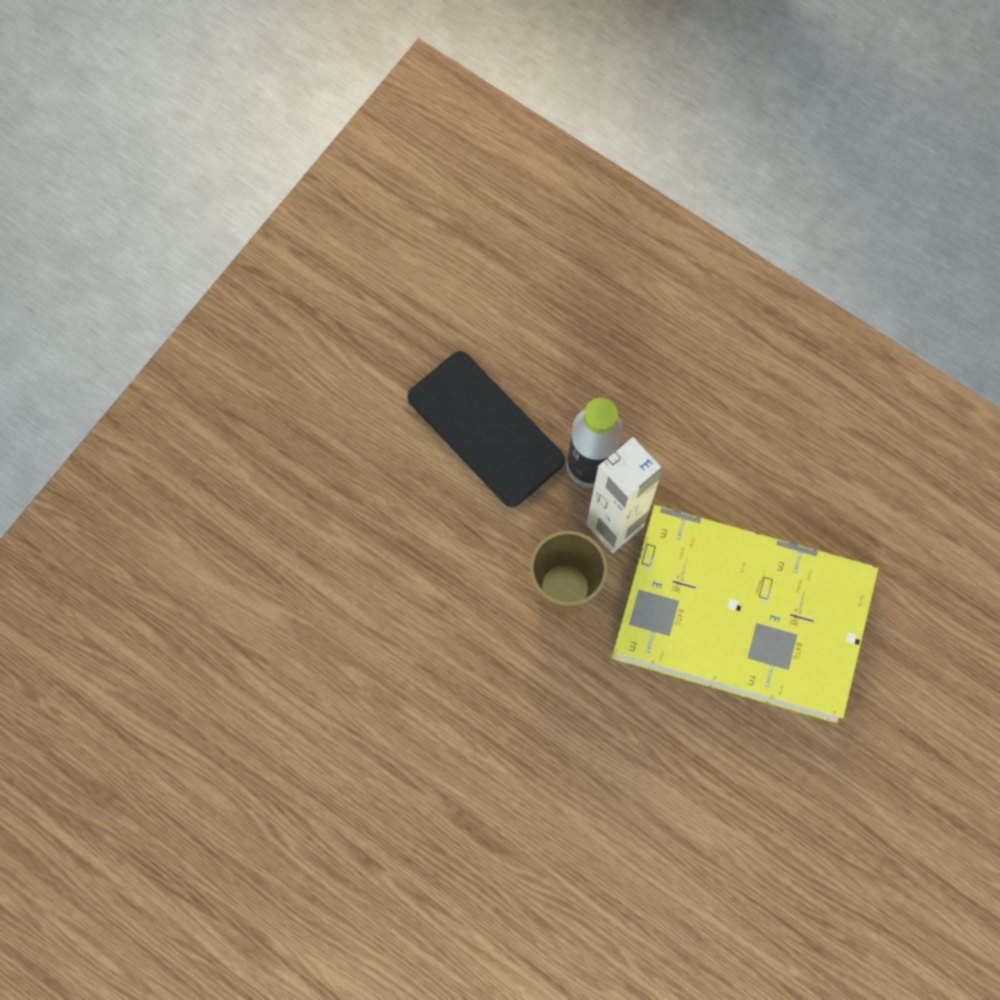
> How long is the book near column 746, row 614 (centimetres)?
Maybe 22 centimeters.
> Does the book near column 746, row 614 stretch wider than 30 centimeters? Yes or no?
no
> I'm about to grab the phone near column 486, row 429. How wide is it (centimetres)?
Around 8 centimeters across.
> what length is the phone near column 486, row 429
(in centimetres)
Maybe 16 centimeters.
